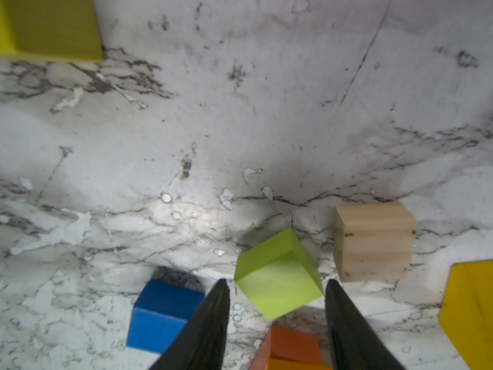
Lining up the fingers on the green cube near 279,277 means moving them 0.001 m right and 0.007 m up.
To bring the jaws onto the tan cube near 374,241 vertically in the wrist view, the gripper should travel 0.023 m up.
The TCP must translate sideways to align with the yellow wedge, by 0.102 m right.
From the hand camera's perspective, the yellow wedge is offset from the gripper centerline by 0.017 m down.
The end effector points straight at the blue cube near 161,314 after shifting 0.053 m left and 0.014 m down.
To line up with the tan cube near 374,241, the gripper must shift right.
